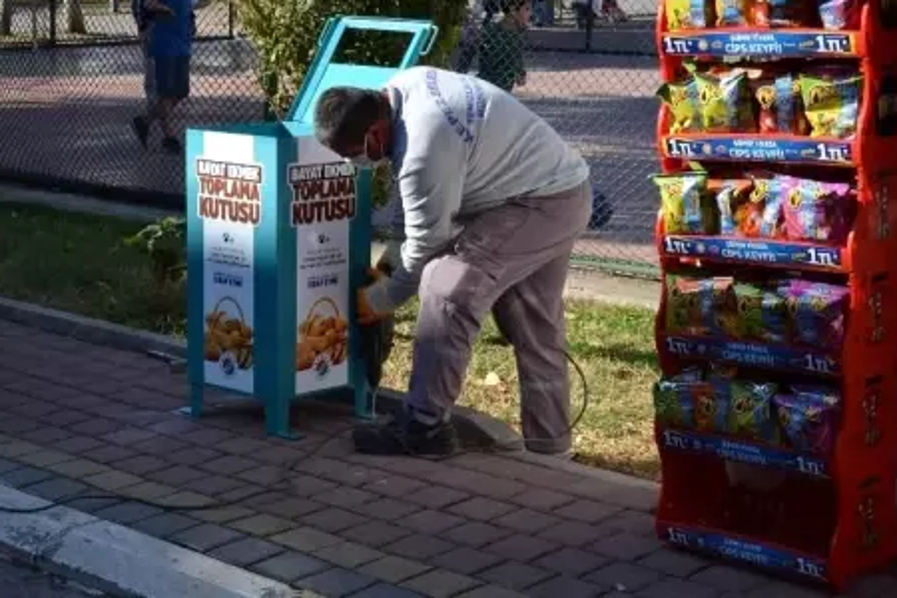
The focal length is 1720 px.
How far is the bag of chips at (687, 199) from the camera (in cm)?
532.4
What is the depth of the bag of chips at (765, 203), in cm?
511.7
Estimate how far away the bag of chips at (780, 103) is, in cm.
510.2
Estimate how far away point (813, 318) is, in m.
4.969
